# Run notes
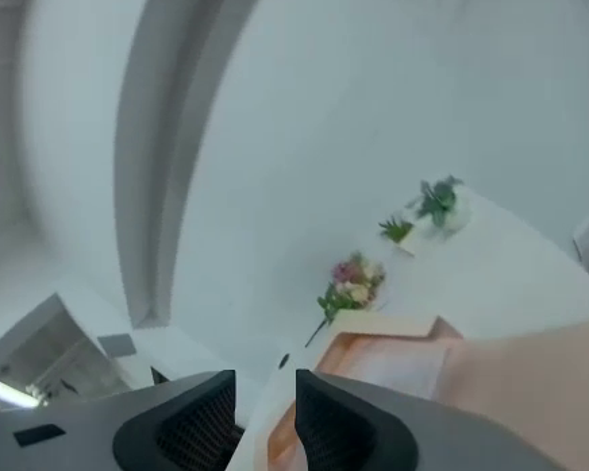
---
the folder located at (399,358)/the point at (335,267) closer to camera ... The folder located at (399,358)
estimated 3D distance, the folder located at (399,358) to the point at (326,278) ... 12.2 inches
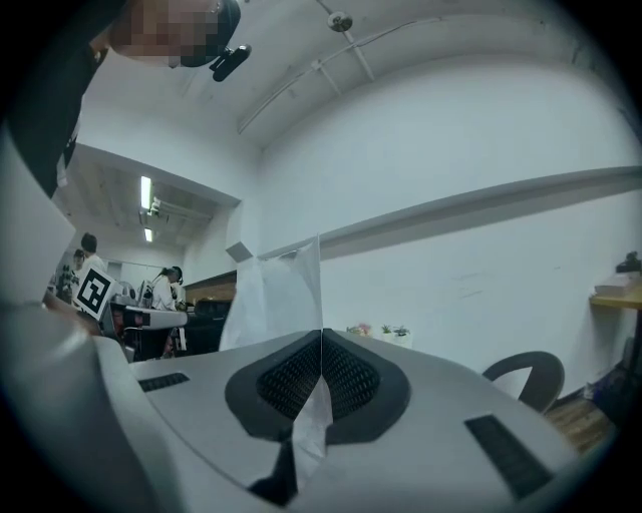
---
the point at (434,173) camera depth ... 26.7 inches
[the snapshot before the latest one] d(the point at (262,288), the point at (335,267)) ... 10.4 inches
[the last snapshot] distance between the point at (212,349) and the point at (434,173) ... 84.1 inches
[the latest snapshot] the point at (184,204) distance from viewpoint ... 106.0 inches
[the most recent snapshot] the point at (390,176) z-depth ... 32.5 inches
